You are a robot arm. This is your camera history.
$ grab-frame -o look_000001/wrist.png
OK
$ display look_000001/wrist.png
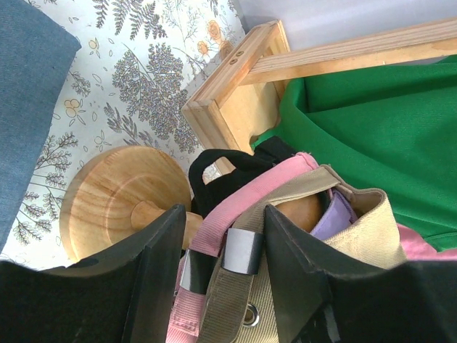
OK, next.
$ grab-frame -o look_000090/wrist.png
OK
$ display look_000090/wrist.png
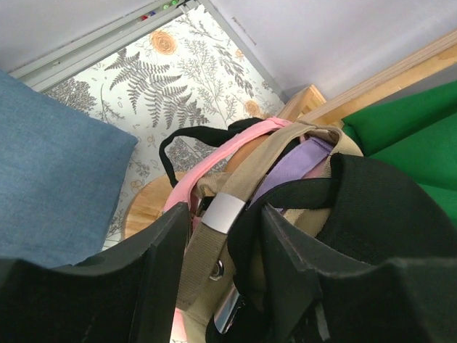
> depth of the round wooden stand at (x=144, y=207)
13.1 inches
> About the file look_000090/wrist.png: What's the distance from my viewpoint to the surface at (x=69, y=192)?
11.3 inches
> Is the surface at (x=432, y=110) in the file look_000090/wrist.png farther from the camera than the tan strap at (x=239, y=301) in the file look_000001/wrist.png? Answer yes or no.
yes
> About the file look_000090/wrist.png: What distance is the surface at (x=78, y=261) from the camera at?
10.8 inches
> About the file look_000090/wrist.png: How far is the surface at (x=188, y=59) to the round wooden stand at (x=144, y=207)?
9.6 inches
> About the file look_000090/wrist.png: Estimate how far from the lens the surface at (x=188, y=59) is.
17.3 inches
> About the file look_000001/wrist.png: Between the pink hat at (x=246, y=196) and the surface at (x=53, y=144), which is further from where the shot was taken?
the surface at (x=53, y=144)
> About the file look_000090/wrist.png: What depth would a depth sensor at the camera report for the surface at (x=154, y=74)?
15.8 inches
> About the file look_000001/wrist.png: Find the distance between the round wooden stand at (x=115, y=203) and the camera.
10.9 inches
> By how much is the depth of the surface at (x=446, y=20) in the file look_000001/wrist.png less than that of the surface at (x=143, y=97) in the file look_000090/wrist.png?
4.3 inches
